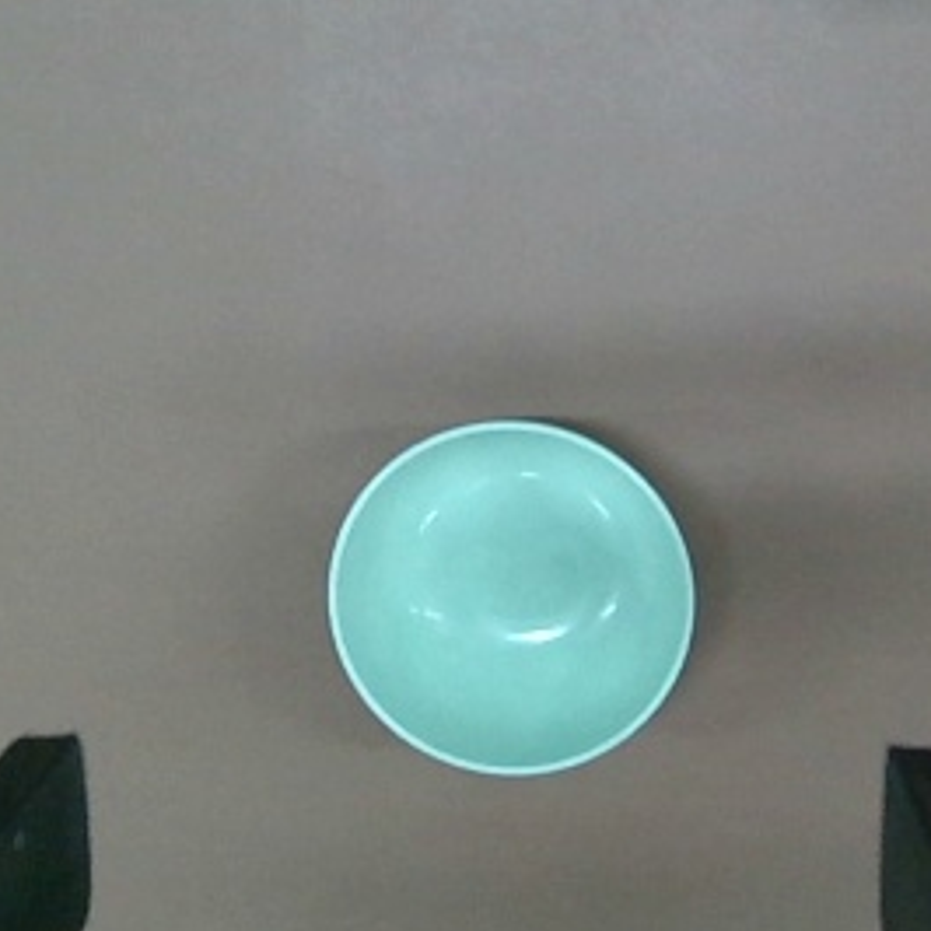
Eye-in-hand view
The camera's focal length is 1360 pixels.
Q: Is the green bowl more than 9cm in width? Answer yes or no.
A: yes
